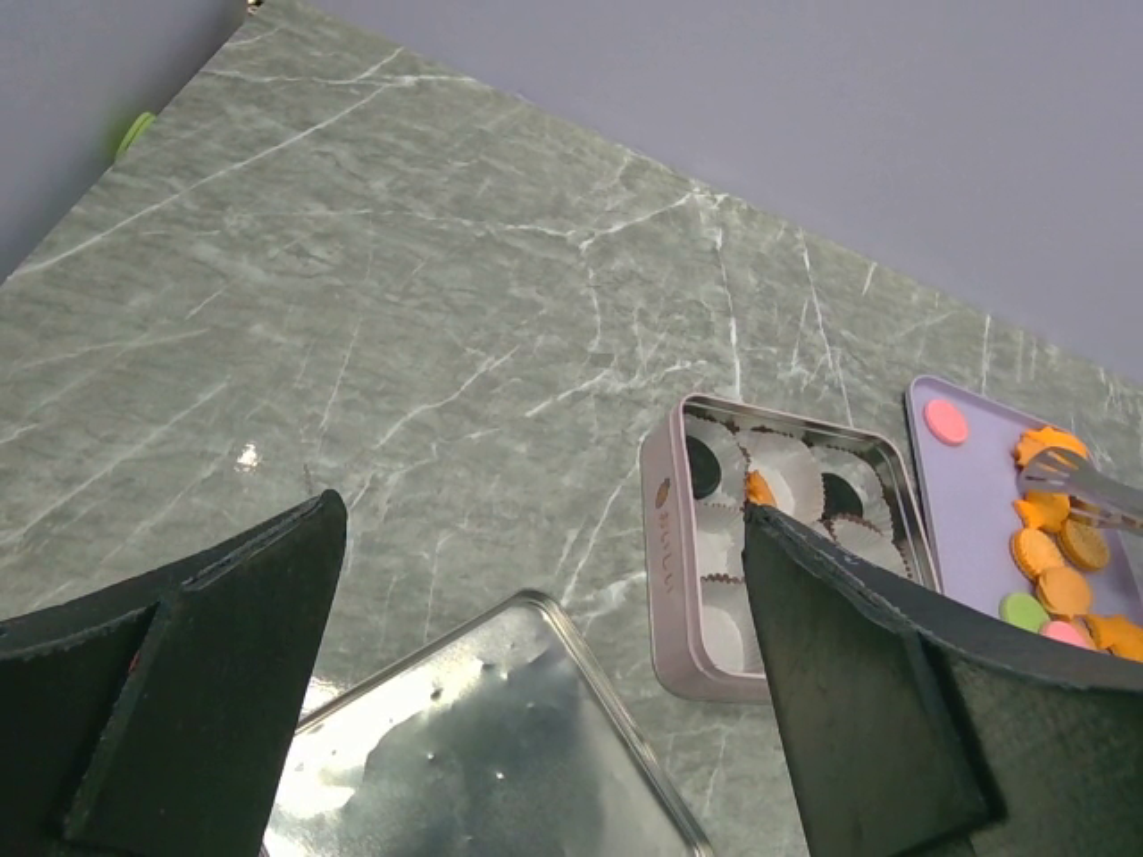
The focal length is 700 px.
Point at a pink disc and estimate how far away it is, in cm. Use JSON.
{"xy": [947, 424], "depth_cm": 61.9}
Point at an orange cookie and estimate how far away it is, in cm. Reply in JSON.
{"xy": [1038, 554], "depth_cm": 56.4}
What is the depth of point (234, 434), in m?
0.40
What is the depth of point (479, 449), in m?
0.45
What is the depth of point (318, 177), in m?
0.51
